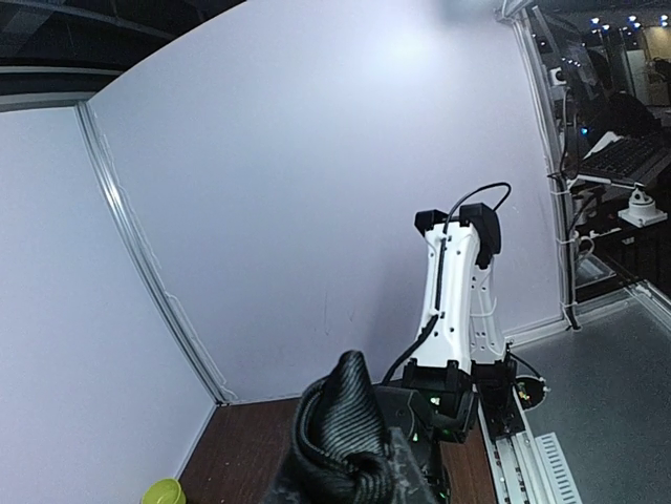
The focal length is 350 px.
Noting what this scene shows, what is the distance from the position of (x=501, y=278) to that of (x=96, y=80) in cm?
271.3

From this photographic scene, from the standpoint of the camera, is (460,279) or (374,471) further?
(460,279)

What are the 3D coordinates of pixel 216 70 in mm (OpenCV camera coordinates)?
(-283, -423, 670)

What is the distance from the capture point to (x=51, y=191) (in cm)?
61.2

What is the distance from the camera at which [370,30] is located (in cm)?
60.7

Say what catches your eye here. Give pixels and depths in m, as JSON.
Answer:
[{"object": "bunched fabric", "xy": [345, 428], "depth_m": 0.085}]

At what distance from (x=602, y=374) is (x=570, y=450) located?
0.662 feet

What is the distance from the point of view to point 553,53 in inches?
20.95

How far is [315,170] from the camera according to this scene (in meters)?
0.733

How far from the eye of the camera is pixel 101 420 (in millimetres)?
587

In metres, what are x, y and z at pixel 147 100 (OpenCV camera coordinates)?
(-0.481, -0.394, 0.708)

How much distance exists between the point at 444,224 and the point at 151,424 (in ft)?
2.623

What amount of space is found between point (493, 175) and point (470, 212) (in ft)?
1.131

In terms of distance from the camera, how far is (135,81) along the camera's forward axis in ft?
2.271

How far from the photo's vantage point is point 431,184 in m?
0.713

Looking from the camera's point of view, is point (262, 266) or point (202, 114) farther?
point (262, 266)

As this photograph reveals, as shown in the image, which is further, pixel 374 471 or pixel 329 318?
pixel 329 318

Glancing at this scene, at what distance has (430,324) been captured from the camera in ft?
1.242
